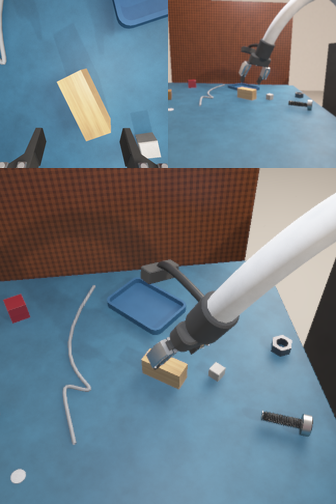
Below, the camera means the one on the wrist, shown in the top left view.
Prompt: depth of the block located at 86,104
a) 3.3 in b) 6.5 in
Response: b

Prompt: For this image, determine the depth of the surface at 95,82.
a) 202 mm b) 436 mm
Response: a

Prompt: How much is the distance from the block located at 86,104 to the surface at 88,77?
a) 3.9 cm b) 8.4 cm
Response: a

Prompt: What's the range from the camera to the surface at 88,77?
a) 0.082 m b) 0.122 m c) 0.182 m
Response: c

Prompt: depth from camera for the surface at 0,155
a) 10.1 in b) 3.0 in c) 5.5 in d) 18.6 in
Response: a

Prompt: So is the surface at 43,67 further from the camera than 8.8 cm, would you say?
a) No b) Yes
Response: b

